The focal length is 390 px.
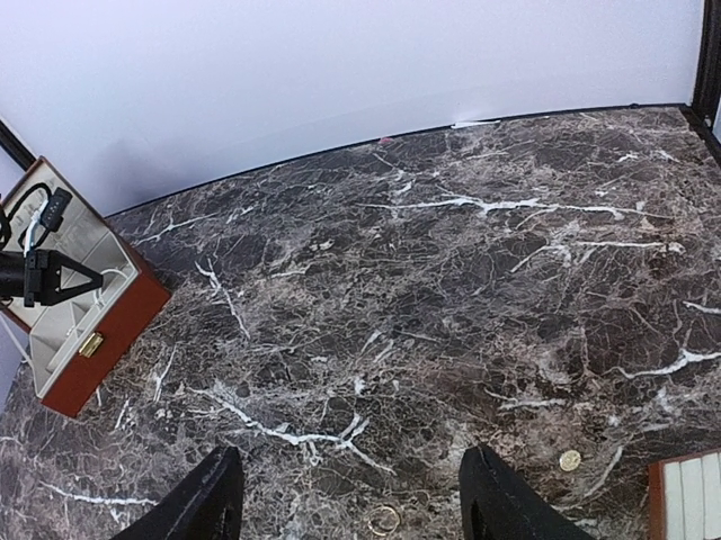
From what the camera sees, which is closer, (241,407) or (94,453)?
(241,407)

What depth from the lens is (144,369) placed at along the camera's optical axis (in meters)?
0.407

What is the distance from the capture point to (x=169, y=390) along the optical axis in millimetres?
373

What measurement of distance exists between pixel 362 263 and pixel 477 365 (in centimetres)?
15.3

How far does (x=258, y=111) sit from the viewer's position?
511mm

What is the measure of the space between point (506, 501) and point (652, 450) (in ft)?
0.723

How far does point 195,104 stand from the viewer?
50.9cm

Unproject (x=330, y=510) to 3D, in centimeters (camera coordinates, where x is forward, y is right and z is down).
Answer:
(24.8, -1.4, 17.7)

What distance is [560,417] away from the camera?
228 mm

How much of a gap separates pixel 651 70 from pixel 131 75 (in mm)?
726

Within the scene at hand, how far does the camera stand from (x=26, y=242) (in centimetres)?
34.9

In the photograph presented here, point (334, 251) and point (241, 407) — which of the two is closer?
point (241, 407)

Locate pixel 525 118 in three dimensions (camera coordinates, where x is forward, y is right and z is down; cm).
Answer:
(41.7, 21.6, -18.7)

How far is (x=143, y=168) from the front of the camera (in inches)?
24.73

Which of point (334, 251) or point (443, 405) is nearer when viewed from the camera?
point (443, 405)

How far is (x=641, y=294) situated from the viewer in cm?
24.9

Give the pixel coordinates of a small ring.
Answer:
(384, 520)

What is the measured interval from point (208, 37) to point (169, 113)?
6.10 inches
